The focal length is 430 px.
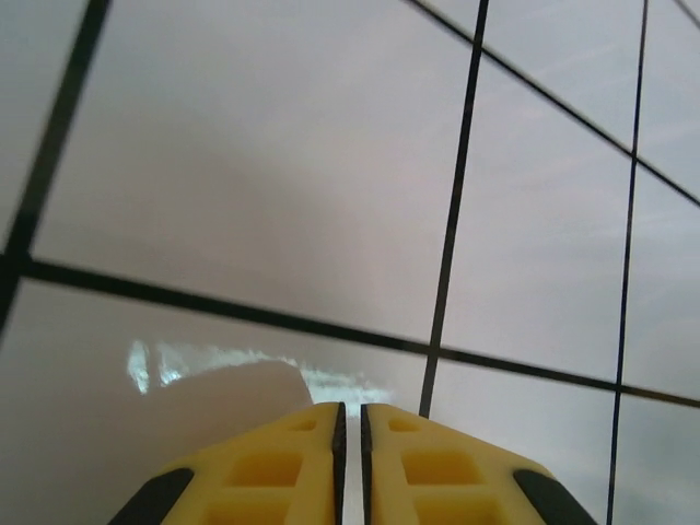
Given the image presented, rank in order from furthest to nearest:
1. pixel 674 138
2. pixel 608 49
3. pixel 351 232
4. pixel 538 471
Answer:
pixel 674 138
pixel 608 49
pixel 351 232
pixel 538 471

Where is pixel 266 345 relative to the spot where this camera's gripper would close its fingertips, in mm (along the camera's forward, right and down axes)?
(5, -20, -16)

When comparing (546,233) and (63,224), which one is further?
(546,233)

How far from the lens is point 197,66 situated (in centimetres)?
9.4

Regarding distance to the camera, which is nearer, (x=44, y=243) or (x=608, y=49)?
(x=44, y=243)

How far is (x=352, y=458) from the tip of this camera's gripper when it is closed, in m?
0.020

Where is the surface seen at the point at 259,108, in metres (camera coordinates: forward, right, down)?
(0.101, -0.021, -0.037)

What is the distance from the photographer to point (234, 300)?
0.095 meters

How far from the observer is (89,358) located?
0.081 metres

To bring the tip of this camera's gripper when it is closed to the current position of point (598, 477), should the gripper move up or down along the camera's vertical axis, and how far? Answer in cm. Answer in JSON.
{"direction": "down", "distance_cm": 4.6}

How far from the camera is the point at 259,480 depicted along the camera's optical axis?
2.88 inches

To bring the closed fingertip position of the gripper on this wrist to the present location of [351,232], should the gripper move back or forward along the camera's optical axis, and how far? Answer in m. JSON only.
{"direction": "forward", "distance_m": 0.018}

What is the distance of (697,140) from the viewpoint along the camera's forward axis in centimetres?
22.2

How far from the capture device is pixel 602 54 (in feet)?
0.589

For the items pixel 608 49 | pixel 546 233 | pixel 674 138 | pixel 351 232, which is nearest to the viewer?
pixel 351 232

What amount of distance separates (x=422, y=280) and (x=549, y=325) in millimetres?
59

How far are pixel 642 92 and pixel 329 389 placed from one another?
7.80 inches

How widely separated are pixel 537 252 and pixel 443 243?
0.044 m

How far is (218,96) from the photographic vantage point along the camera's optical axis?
0.096m

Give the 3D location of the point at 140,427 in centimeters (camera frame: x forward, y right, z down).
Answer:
(8.4, -4.1, 3.2)

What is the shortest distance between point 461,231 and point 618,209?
0.304ft

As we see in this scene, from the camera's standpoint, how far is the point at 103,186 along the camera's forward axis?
0.274 ft

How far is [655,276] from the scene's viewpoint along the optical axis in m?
0.192

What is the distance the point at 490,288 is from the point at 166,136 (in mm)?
101

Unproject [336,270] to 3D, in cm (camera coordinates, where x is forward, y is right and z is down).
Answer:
(10.9, -0.3, 0.1)
